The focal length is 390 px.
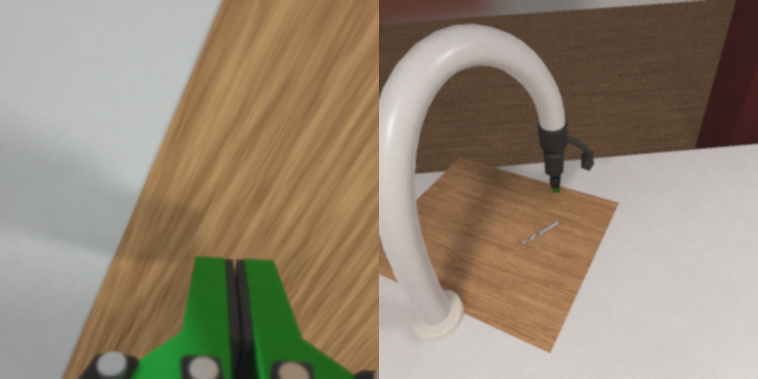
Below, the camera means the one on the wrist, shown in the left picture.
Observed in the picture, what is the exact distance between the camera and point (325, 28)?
8.3cm

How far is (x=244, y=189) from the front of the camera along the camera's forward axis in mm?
103

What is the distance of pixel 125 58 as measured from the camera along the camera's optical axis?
8.8cm

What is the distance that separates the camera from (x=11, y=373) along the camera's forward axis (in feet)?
0.47

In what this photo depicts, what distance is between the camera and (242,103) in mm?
92

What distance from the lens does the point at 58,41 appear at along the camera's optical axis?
87 millimetres

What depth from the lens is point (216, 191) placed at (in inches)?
4.07

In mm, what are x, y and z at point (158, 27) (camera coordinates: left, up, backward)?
(7, 35, -85)

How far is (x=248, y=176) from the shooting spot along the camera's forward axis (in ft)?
0.33

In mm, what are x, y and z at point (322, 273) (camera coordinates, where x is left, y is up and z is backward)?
(-38, -24, -115)

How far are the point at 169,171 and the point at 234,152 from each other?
17mm

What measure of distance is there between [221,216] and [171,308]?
0.123 ft

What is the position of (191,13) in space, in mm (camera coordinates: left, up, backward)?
(-1, 38, -83)

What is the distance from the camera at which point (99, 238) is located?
113 mm
